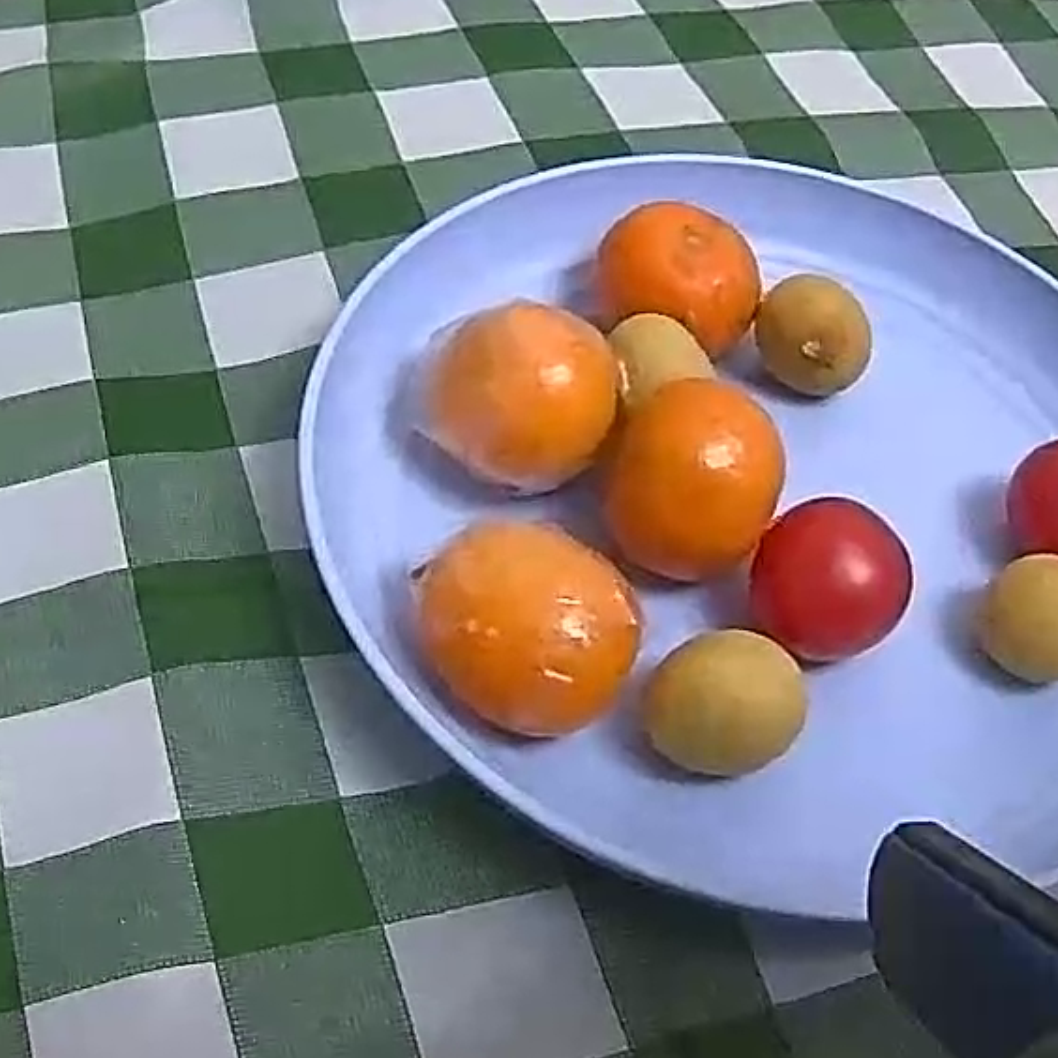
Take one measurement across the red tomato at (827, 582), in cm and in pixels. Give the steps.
Real size ≈ 3.0 cm
Edges: (771, 526), (881, 636)
Apparent size = sqrt((881 - 771)^2 + (636 - 526)^2) = 156 px
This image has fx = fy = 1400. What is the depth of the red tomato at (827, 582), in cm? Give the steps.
Distance from the camera = focal length * real size / apparent size = 1400 * 3.0 / 156 = 26.9 cm
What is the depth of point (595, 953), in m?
0.221
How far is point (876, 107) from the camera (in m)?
0.391
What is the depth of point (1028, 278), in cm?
31.0
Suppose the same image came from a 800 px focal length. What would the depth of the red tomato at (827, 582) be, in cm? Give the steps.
Distance from the camera = focal length * real size / apparent size = 800 * 3.0 / 156 = 15.4 cm
